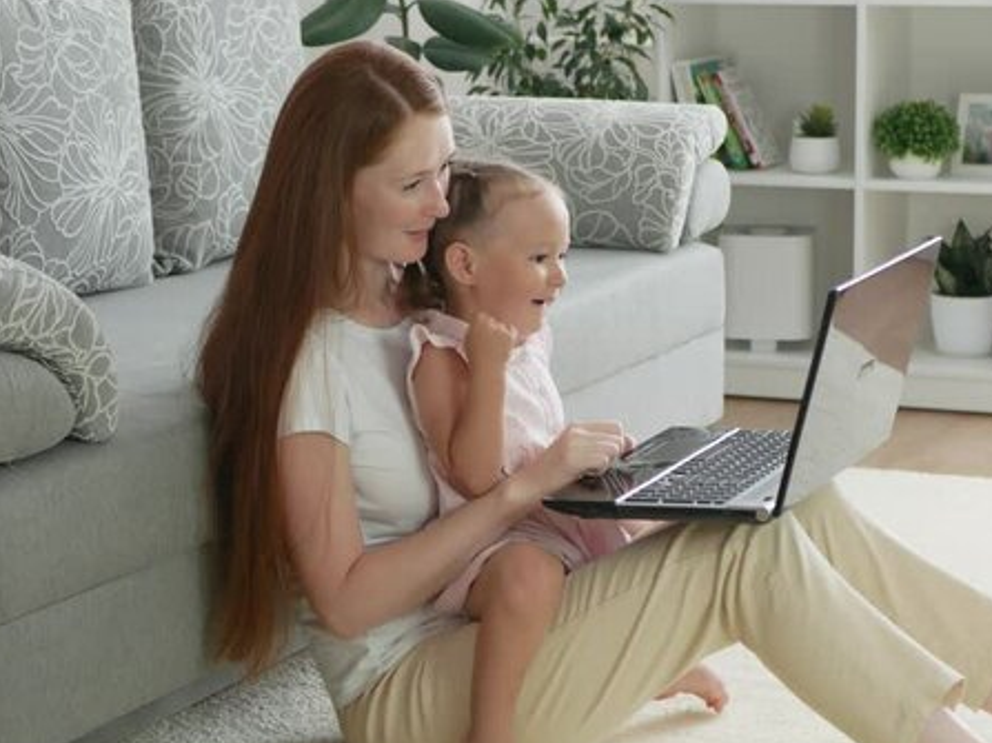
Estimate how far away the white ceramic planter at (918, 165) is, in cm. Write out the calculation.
Opposite edges: (887, 165), (942, 169)
Real size ≈ 9.6 cm
Apparent size = √((942 − 887)² + (169 − 165)²) = 55 px
Focal length ≈ 2450 px
Distance = focal length × real size / apparent size = 2450 × 9.6 / 55 = 427.6 cm
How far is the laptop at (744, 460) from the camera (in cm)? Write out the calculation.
Opposite edges: (563, 512), (940, 237)
Real size ≈ 43.2 cm
Apparent size = √((940 − 563)² + (512 − 237)²) = 467 px
Distance = focal length × real size / apparent size = 2450 × 43.2 / 467 = 226.6 cm
